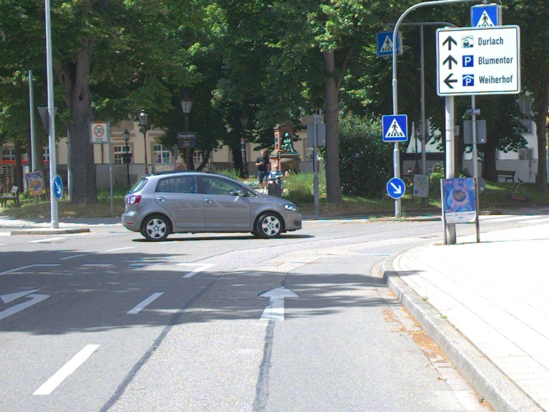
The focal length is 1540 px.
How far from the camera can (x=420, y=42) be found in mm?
60428

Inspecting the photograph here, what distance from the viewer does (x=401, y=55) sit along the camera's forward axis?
166ft

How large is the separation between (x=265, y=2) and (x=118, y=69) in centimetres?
574

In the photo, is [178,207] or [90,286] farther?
[178,207]

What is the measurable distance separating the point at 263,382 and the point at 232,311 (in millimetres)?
5703

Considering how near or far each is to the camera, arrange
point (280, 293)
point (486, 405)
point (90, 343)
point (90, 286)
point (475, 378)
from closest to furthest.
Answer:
point (486, 405)
point (475, 378)
point (90, 343)
point (280, 293)
point (90, 286)

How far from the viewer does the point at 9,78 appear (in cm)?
5966

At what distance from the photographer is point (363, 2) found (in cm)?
4917

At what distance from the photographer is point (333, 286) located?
20294 millimetres

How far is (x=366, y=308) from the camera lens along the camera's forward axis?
1691cm

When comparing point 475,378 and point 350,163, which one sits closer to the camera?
point 475,378

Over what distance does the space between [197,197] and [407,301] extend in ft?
57.7

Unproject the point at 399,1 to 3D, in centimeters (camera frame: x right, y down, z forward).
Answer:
(407, -665, 5034)

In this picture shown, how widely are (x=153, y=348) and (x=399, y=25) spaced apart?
38.7 m

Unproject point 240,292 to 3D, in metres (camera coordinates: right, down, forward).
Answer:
(-0.42, 1.07, 19.18)

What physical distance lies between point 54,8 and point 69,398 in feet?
126

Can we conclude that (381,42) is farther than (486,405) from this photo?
Yes

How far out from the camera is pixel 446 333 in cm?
1335

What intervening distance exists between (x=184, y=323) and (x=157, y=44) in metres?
38.1

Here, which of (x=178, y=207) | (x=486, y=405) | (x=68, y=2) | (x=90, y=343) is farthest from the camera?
(x=68, y=2)

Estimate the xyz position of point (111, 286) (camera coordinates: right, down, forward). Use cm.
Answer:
(-216, 106, 2046)

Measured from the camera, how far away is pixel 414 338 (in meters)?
13.6

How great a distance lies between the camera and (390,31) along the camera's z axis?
2149 inches
